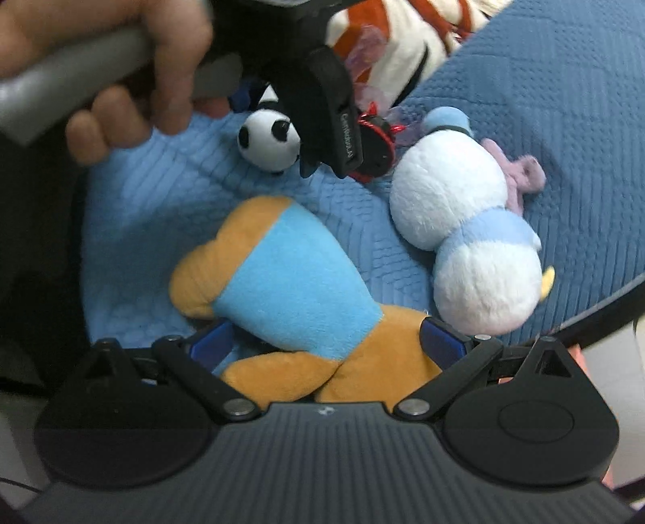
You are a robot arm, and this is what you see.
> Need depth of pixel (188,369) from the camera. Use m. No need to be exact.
Roughly 0.07 m.
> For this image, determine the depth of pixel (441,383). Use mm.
66 mm, roughly.
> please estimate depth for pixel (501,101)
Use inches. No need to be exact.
Depth: 11 in.
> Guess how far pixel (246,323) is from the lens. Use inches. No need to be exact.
5 in.
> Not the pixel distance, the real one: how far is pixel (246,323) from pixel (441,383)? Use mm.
About 100 mm apart.
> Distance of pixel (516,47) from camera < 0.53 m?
Yes
